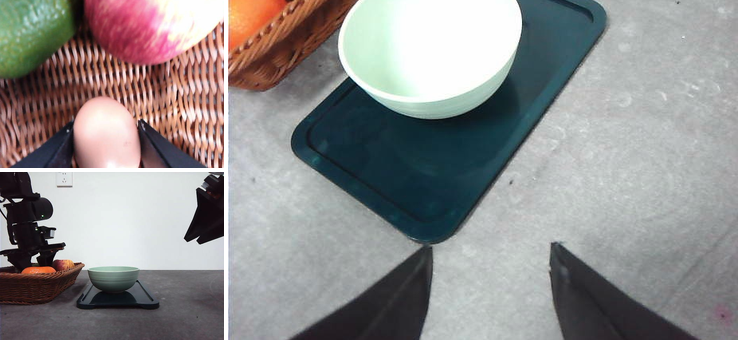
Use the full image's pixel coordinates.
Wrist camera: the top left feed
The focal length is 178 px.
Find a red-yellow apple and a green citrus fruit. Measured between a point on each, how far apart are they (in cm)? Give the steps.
Red-yellow apple: at (154, 24), depth: about 7.2 cm
Green citrus fruit: at (21, 27), depth: about 8.2 cm
Difference in the image plane: about 5.9 cm
Depth difference = 8.2 - 7.2 = 1.0 cm
Straight-line distance = sqrt(difference in the image plane^2 + depth difference^2) = sqrt(5.9^2 + 1.0^2) = 6.0 cm
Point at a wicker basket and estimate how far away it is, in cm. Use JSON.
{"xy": [107, 79], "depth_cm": 13.9}
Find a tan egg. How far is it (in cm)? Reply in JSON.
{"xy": [106, 138], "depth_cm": 9.6}
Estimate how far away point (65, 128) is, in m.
0.111
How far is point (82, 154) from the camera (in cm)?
10.1
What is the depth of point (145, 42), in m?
0.078
